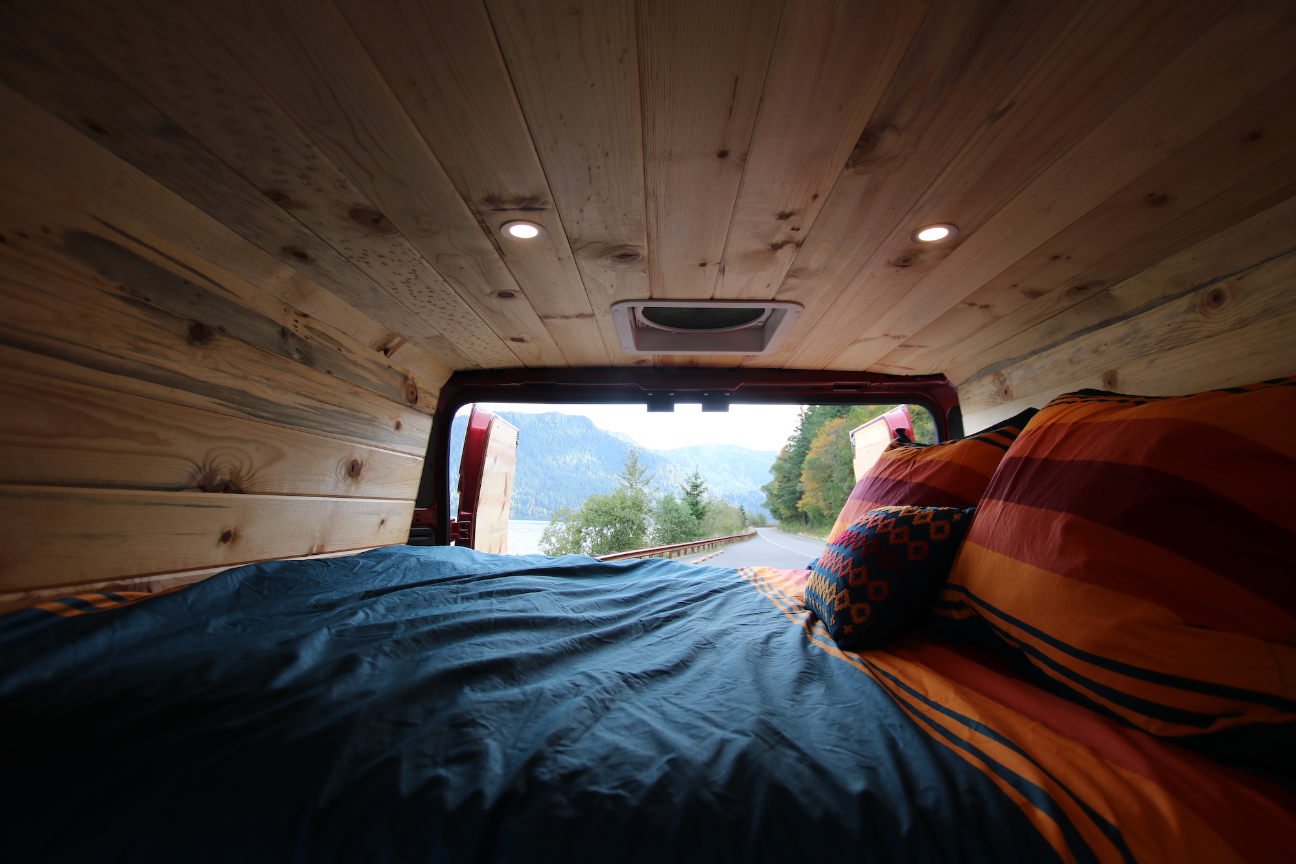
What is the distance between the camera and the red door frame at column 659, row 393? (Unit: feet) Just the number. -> 5.6
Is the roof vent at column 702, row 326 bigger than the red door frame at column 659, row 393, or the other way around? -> red door frame
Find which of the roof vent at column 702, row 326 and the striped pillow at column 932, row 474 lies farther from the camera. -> roof vent
